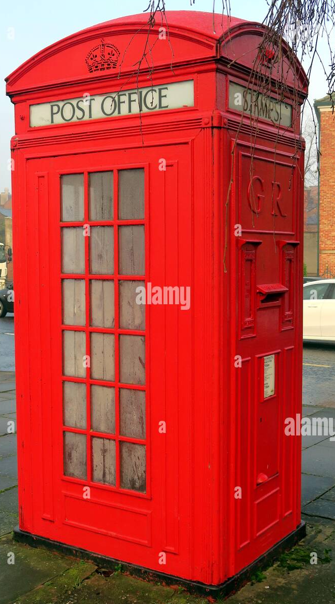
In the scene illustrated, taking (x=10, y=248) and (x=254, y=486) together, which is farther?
(x=10, y=248)

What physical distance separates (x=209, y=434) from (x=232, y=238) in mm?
1068

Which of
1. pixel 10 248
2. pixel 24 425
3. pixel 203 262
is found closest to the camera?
pixel 203 262

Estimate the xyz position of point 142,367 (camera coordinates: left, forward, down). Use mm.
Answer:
(149, 3920, 384)

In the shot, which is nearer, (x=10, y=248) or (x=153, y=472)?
(x=153, y=472)

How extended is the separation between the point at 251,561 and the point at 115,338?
1557mm

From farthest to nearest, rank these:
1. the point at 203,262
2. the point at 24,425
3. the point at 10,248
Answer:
the point at 10,248
the point at 24,425
the point at 203,262

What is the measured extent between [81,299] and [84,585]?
1.68 m

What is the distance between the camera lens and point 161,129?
12.2ft

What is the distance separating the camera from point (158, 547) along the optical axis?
12.6 feet

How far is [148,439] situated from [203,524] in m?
0.57

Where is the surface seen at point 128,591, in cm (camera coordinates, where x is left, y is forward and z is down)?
(22, 375, 163)

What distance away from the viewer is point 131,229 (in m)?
3.90

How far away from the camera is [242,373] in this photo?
3.81m

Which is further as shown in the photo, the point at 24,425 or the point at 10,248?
the point at 10,248

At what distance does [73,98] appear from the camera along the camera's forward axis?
412cm

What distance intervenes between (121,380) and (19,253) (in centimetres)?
109

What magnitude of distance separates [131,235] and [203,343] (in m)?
0.78

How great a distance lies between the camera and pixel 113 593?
3.73 m

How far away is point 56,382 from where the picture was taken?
424cm

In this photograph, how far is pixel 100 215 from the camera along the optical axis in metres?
4.03

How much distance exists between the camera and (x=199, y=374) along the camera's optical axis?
367 centimetres

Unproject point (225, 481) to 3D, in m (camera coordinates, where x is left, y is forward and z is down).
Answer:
(-0.32, 3.69, 0.99)
